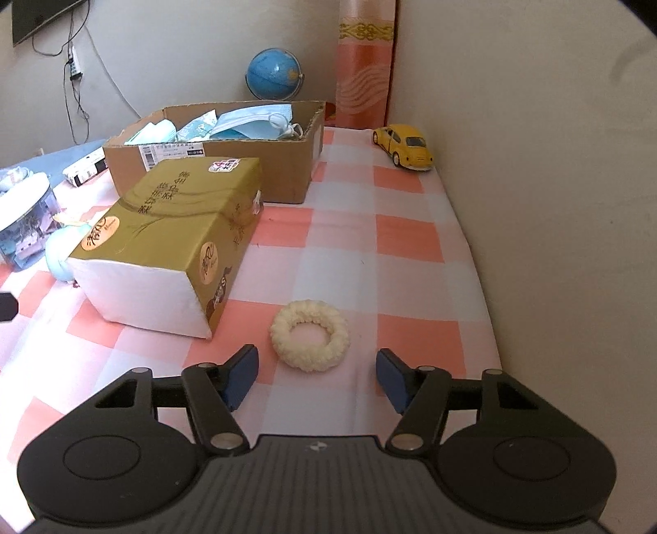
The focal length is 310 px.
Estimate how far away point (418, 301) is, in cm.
19.9
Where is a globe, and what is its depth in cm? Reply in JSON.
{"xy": [274, 77], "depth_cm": 87.6}
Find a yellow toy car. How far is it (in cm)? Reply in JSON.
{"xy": [402, 141], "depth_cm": 33.3}
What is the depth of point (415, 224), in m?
0.261
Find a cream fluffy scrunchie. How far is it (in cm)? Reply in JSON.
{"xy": [306, 356], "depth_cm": 16.3}
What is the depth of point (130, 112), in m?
1.124
